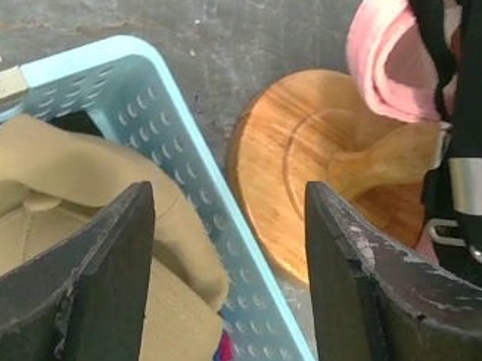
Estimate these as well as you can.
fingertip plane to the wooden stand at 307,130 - 159 mm
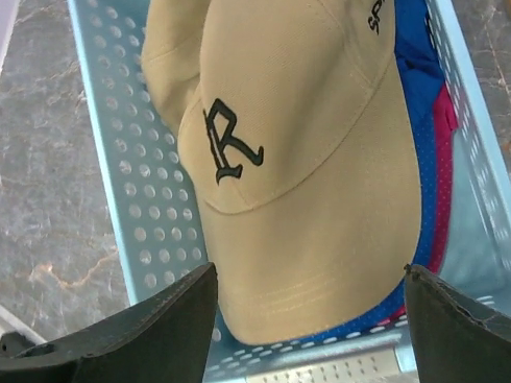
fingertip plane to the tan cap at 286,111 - 87 mm
